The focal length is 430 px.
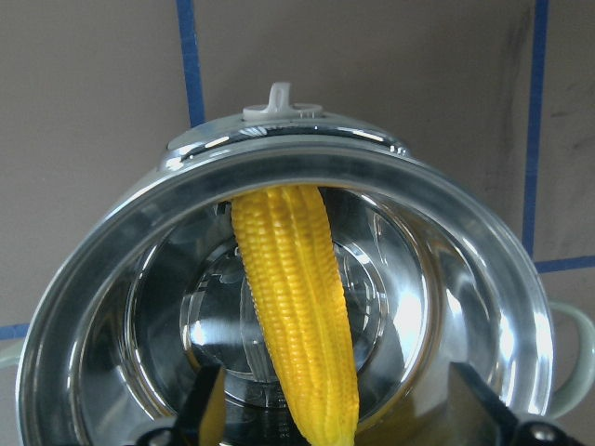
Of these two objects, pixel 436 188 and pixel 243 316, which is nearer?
pixel 436 188

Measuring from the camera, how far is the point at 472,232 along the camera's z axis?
192mm

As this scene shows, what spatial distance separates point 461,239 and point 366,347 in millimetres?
130

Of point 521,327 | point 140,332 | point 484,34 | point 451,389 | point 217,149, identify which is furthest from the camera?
point 484,34

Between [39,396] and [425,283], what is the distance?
0.680 feet

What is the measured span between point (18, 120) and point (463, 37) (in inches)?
11.77

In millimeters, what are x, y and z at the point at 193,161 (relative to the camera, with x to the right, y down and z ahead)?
(-41, -23, 164)

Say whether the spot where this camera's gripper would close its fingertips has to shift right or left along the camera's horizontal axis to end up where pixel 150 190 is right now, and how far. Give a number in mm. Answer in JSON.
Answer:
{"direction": "left", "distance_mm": 68}

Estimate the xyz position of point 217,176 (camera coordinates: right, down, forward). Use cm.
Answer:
(-3.3, -1.8, 16.7)

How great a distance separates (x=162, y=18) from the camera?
26.9cm

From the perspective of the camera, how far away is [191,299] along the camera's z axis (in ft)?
0.890

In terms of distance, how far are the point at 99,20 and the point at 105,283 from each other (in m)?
0.180

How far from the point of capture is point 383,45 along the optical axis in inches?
11.42

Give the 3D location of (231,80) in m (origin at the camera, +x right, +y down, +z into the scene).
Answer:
(-0.046, -0.093, 0.283)

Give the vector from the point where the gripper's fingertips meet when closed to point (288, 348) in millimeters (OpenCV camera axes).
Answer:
(-19, 9, 69)

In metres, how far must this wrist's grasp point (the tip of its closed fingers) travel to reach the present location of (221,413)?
0.043

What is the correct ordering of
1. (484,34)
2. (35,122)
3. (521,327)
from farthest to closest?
(484,34) → (35,122) → (521,327)

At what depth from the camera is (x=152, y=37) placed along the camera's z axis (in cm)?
27.1

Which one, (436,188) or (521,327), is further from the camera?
(521,327)

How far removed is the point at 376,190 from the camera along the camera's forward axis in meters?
0.183

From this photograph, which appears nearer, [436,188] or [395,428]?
[436,188]

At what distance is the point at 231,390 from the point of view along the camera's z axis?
0.291 m

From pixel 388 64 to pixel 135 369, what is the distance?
0.816 feet

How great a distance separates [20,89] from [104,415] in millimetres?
203

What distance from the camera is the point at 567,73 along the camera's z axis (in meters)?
0.311

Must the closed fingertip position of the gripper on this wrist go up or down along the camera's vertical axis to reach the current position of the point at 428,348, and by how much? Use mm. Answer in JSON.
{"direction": "down", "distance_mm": 23}

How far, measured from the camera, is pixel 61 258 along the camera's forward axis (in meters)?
0.295
